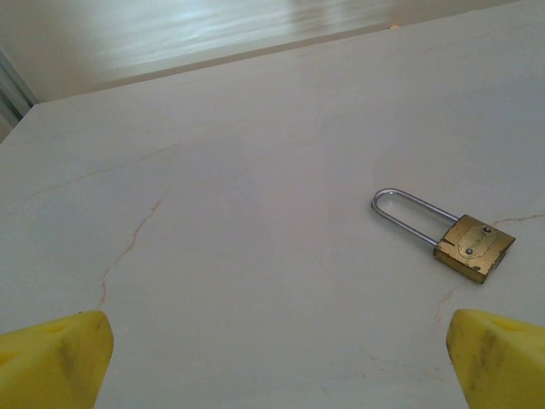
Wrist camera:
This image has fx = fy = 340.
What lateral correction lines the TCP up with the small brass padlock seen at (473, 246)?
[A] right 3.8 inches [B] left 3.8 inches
[A] right 3.8 inches
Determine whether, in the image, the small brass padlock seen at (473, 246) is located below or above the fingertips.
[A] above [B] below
[A] above
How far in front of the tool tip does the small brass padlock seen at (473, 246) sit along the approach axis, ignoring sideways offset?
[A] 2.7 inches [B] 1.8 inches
[A] 2.7 inches
